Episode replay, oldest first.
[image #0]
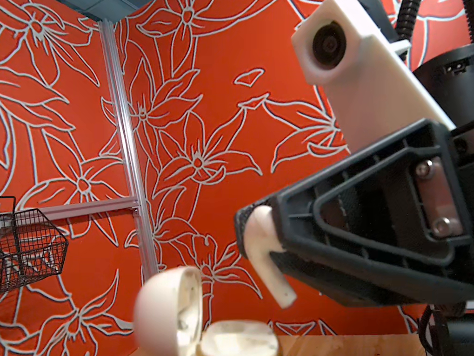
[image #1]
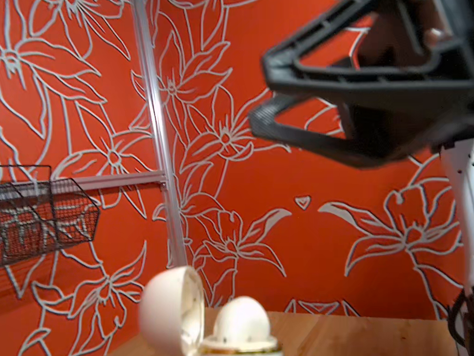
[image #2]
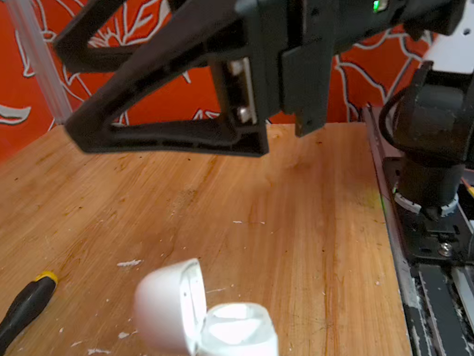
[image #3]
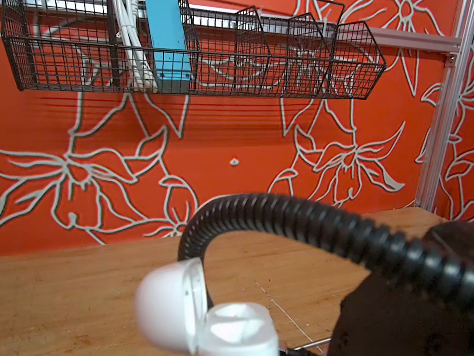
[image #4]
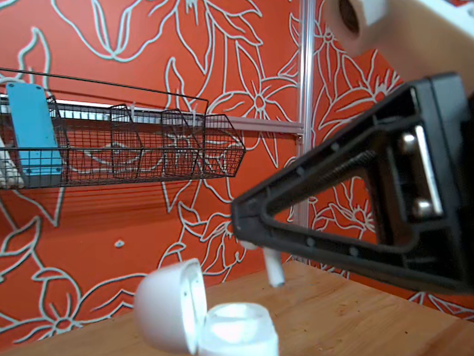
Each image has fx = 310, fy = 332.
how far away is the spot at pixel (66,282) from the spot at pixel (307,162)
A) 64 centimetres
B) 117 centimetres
A

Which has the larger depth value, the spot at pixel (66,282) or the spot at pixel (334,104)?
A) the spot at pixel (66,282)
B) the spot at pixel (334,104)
B

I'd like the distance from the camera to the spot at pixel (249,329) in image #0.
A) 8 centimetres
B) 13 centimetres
A

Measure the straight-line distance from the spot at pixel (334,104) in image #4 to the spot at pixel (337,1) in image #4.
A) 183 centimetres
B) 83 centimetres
B

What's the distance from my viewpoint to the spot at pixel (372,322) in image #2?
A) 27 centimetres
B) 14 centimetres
A

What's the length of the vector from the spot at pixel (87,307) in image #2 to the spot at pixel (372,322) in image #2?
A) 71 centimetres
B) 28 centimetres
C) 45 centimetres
B

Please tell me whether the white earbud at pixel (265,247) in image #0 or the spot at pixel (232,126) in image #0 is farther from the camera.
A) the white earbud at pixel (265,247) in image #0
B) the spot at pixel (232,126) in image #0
B

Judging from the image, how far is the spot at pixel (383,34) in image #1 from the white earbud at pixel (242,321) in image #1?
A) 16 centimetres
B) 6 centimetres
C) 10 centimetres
A

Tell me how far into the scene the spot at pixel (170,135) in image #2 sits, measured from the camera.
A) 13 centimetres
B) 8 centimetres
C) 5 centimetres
A

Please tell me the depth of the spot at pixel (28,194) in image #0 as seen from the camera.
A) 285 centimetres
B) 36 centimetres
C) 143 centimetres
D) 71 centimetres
D

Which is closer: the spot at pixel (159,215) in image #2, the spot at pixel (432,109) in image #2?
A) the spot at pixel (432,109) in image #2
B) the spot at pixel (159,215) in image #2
A

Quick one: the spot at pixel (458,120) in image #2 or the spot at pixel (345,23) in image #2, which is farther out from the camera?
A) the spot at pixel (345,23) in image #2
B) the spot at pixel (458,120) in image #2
B

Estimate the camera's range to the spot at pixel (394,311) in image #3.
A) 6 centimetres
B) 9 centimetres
B

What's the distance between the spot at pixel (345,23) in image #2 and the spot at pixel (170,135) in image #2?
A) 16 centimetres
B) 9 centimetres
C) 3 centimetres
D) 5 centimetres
B

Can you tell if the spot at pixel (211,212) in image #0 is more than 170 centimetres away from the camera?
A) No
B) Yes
A

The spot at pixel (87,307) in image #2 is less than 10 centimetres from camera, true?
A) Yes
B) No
B

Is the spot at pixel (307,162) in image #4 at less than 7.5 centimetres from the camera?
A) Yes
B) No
B

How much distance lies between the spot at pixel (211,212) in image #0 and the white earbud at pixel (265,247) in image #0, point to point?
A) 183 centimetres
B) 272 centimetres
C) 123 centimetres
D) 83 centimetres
D

